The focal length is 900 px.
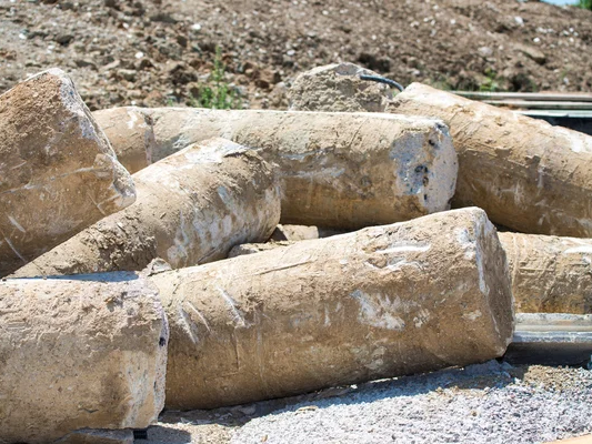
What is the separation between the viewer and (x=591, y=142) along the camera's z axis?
19.4 ft

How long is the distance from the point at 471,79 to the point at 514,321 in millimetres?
9668

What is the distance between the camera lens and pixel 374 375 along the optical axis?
4.16 meters

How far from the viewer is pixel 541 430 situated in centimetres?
364

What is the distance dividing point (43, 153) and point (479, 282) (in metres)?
1.99

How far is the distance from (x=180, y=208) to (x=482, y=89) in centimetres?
850

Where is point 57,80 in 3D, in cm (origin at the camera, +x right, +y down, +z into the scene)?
(-106, -63, 398)

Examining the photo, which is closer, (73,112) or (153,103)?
(73,112)

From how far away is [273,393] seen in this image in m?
4.31

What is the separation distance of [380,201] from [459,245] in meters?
1.78

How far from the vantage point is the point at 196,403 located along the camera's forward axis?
4414 millimetres

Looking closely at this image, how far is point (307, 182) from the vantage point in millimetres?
5894

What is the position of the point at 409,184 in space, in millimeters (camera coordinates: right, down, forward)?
(705, -231, 5565)

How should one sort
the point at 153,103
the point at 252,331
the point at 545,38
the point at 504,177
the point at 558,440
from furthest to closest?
the point at 545,38
the point at 153,103
the point at 504,177
the point at 252,331
the point at 558,440

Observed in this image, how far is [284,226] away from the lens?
6.50 m

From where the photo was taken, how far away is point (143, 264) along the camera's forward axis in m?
4.84

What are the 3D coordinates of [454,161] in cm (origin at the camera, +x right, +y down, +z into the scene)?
(103, -39, 579)

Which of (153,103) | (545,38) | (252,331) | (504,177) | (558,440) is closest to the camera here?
(558,440)

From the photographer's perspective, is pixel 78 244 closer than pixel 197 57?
Yes

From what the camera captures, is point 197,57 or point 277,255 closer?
point 277,255

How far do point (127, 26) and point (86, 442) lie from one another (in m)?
8.91

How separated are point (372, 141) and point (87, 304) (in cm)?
256

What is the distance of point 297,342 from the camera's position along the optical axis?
13.5 ft
